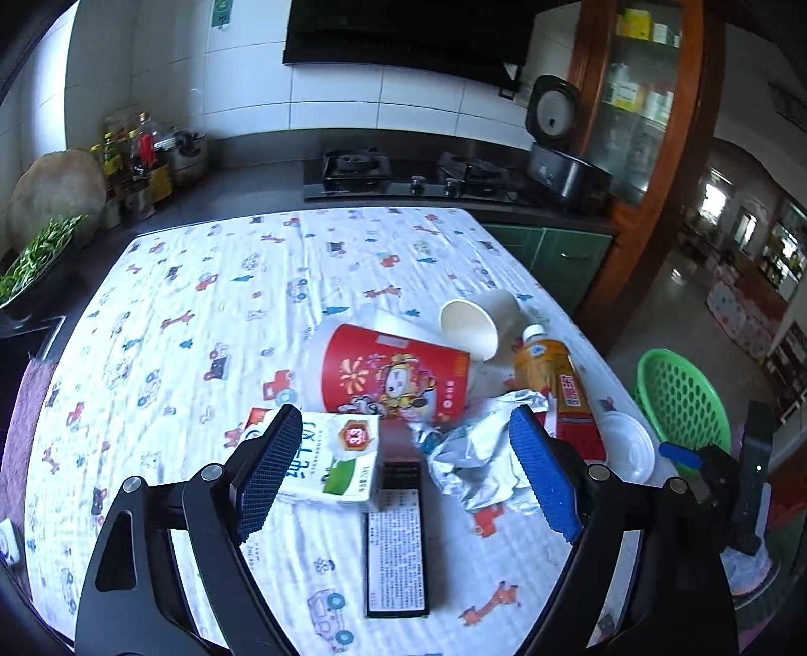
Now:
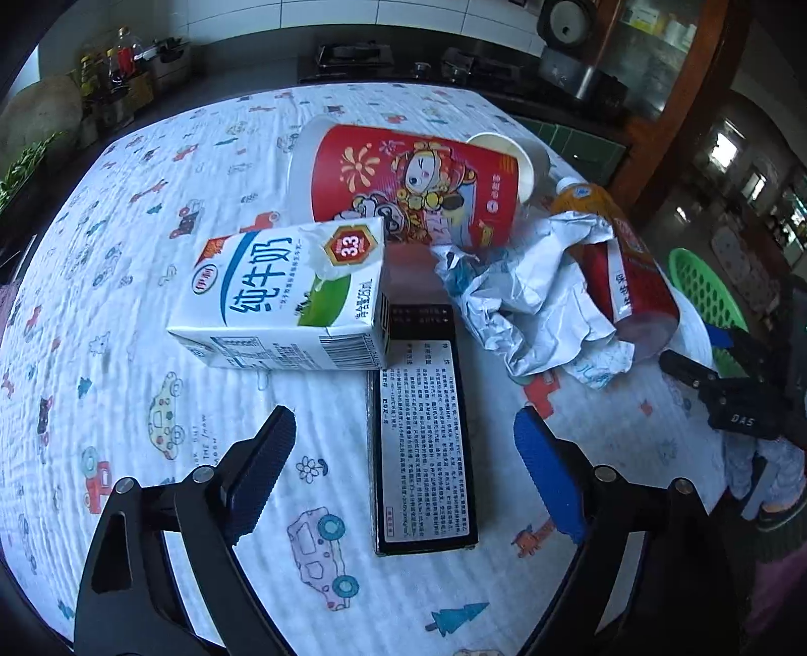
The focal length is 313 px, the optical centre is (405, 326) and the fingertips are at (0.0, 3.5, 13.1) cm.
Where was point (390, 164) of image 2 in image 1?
[375, 375]
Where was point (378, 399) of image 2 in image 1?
[367, 528]
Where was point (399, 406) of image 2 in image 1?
[380, 532]
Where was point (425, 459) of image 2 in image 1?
[397, 564]
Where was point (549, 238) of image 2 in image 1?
[495, 415]
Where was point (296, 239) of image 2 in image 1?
[318, 425]
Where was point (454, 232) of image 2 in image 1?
[422, 417]
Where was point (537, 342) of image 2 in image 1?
[483, 485]
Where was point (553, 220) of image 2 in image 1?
[499, 401]
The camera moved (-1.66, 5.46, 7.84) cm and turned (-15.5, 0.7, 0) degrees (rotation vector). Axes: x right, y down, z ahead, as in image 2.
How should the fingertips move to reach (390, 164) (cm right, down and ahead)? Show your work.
Match in image 1: (375, 375)
Lens distortion: too large to triangulate
Estimated depth: about 13.8 cm
Right of the camera: about -0.8 cm
Down from the camera: about -7.9 cm
Offset = (right, down, depth) - fingertips = (-0.8, -7.9, 13.8) - (0.0, 3.5, 13.1) = (-0.8, -11.4, 0.7) cm
Is that point where the fingertips would close? no
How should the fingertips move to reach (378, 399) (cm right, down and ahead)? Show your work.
Match in image 1: (367, 528)
Lens distortion: too large to triangulate
Estimated depth: about 13.9 cm
Right of the camera = (x - centre x) * depth / focal length = (378 - 405) * 13.9 / 313 = -1.2 cm
Down from the camera = (y - centre y) * depth / focal length = (399 - 326) * 13.9 / 313 = 3.2 cm
Offset = (right, down, depth) - fingertips = (-1.2, 3.2, 13.9) - (0.0, 3.5, 13.1) = (-1.2, -0.3, 0.8) cm
Is that point where the fingertips would close? maybe
